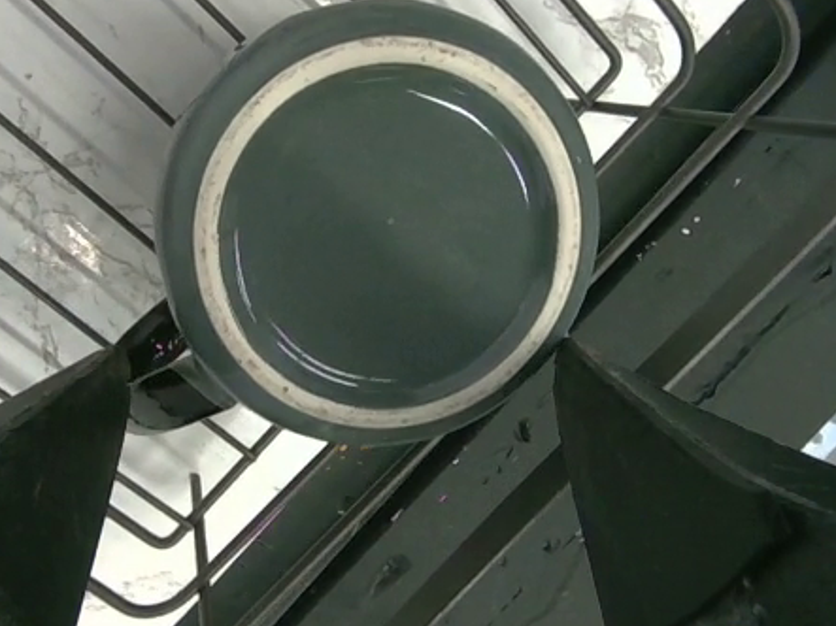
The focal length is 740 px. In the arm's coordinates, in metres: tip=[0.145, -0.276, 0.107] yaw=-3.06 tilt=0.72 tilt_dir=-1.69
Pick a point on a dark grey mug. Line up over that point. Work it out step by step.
Dark grey mug: at (378, 212)
Spot straight below the gripper: (340, 364)
Offset right in the picture ≈ 0.005 m
Offset up in the picture ≈ 0.032 m
Picture right, in the arm's axes = (cos(yaw), sin(yaw)) = (cos(-3.06), sin(-3.06)) = (-0.997, -0.082)
Picture up, in the arm's axes = (-sin(yaw), cos(yaw)) = (0.082, -0.997)
Move = offset right × picture right + offset up × picture up = 0.005 × (-0.997, -0.082) + 0.032 × (0.082, -0.997) = (-0.002, -0.032) m
Goal = tip + move = (0.145, -0.276) + (-0.002, -0.032) = (0.143, -0.308) m
Length of the move = √((-0.002)² + (-0.032)²) = 0.032 m
Lined up to begin with (within 0.02 m)? 0.032 ≥ 0.02, so no
